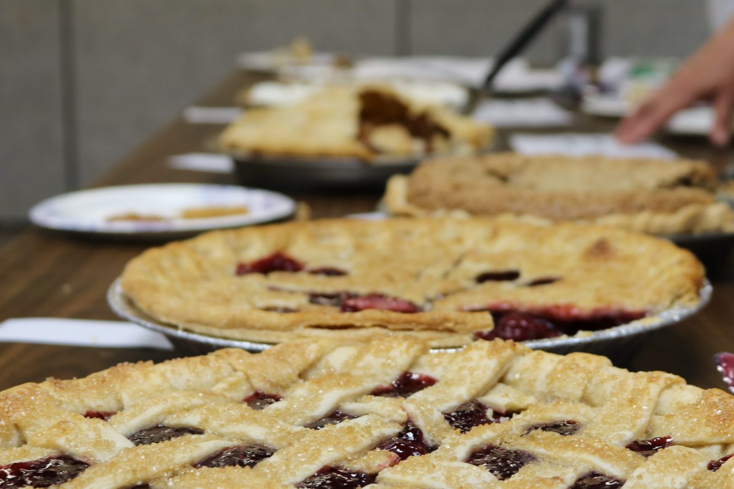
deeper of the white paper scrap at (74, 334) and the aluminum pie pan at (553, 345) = white paper scrap
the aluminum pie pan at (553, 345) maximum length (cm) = 23.4
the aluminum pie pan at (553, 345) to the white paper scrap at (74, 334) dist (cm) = 23.4
